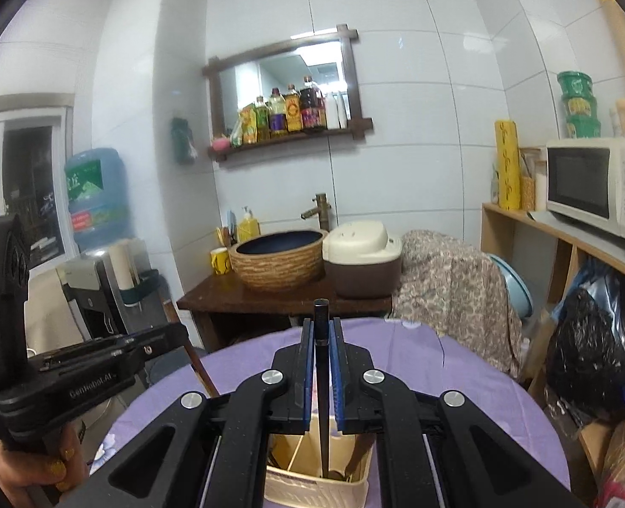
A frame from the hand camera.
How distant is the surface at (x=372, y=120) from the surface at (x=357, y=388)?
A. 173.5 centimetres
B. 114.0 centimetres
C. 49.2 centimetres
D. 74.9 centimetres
B.
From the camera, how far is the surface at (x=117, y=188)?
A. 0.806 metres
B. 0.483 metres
A.
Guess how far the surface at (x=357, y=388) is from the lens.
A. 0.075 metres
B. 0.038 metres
A.
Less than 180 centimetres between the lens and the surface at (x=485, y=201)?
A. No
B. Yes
B.
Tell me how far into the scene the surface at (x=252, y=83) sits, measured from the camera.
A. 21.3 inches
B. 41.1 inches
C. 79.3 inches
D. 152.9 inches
B.
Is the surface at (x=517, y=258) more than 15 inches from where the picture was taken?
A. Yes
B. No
A.
